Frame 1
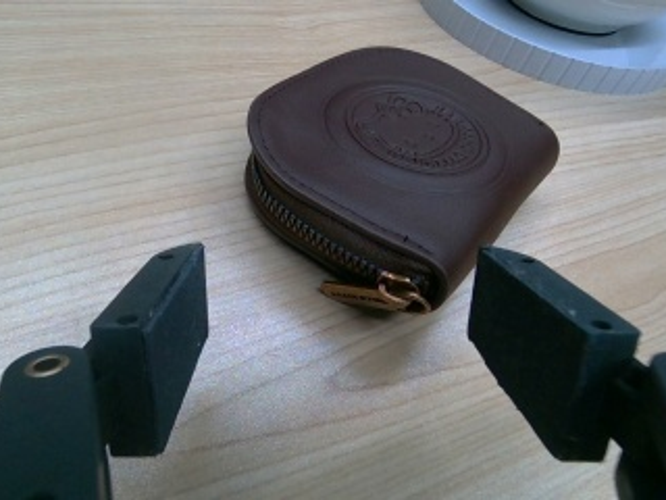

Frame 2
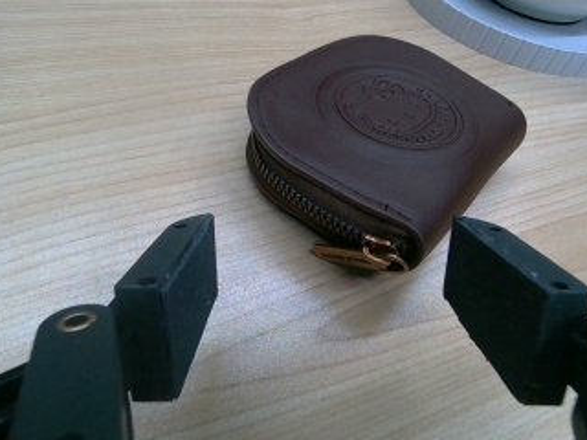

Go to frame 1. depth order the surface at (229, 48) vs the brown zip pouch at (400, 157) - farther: surface at (229, 48)
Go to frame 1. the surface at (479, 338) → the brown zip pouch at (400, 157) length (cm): 6.3
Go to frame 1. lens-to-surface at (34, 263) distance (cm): 12.7
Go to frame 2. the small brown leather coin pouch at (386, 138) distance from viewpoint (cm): 13.6
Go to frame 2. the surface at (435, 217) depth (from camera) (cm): 12.0
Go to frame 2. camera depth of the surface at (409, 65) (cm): 16.9
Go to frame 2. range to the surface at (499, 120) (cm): 15.6
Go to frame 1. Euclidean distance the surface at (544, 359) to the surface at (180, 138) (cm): 14.5
